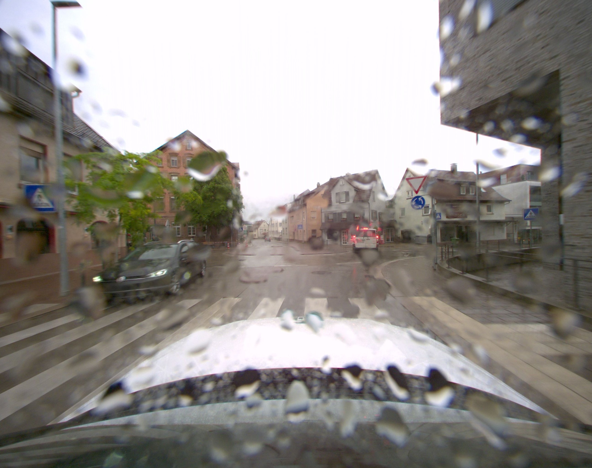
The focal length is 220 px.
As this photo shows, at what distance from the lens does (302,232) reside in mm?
41719

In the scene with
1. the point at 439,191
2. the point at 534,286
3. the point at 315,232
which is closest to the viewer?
the point at 534,286

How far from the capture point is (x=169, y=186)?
33.2 ft

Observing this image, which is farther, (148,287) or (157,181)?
(157,181)

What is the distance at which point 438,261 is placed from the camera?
30.7 ft

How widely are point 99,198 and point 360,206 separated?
25.0 metres

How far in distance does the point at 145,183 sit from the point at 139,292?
17.3 ft

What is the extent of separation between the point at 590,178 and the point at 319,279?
6967 millimetres

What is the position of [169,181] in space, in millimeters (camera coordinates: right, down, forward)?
(-5662, -2206, 9614)

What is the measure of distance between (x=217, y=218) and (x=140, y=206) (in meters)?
19.8

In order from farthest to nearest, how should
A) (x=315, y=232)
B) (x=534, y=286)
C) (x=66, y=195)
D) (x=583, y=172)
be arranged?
(x=315, y=232), (x=534, y=286), (x=66, y=195), (x=583, y=172)

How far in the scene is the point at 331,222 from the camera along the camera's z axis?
3070 cm

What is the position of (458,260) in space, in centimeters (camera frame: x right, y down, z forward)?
(800, 139, 1118)

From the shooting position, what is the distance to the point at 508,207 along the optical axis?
33.9 meters

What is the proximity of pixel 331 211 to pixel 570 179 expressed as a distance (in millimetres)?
25678

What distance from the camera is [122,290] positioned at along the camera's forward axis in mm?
5107

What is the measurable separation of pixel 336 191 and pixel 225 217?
15.1 meters

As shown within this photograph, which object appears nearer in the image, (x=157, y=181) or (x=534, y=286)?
(x=534, y=286)

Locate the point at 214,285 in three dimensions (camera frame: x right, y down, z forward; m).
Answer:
(-2.62, 1.59, 6.79)

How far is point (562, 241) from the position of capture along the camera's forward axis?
215 inches

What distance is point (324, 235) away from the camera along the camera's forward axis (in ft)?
104

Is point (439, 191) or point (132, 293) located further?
point (439, 191)

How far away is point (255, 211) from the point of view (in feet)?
131
